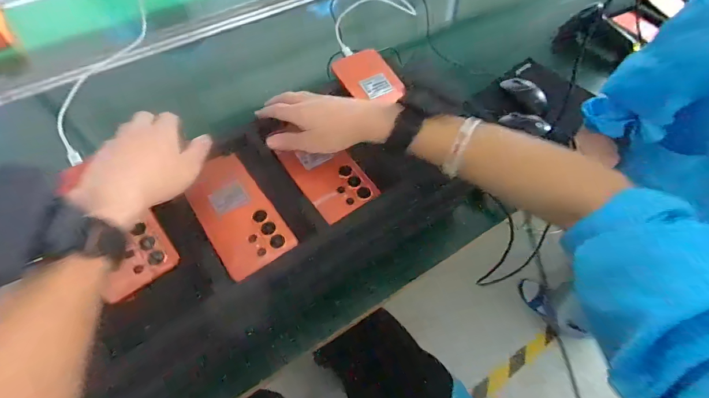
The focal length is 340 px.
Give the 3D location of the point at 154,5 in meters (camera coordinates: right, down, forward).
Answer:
(-0.763, -0.739, 1.297)

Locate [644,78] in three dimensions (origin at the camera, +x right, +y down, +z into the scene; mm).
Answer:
(488, -203, 573)

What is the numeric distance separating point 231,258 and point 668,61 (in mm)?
693

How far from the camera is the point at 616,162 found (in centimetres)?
63.8

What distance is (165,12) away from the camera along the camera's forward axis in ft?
4.357

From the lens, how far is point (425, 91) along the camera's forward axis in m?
0.826

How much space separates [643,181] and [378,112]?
1.931 feet

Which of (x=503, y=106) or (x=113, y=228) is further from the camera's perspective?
(x=503, y=106)

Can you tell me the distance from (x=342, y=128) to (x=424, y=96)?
518mm

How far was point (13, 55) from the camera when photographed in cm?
89.3

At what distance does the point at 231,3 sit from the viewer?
1.393m

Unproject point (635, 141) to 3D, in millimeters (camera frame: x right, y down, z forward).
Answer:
(480, -98, 580)

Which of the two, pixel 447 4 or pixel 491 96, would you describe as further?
pixel 447 4

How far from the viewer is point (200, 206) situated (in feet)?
1.297

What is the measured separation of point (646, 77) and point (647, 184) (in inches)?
7.87

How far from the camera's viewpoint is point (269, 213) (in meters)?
0.392

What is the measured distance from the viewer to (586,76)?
81.0 centimetres

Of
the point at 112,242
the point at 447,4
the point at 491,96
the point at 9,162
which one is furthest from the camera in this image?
the point at 447,4

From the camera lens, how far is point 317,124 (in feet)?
1.285

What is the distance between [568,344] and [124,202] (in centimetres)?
51.7

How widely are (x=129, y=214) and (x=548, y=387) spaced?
2.637 feet

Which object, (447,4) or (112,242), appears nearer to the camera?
(112,242)

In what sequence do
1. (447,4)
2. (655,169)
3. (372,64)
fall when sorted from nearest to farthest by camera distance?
1. (372,64)
2. (655,169)
3. (447,4)
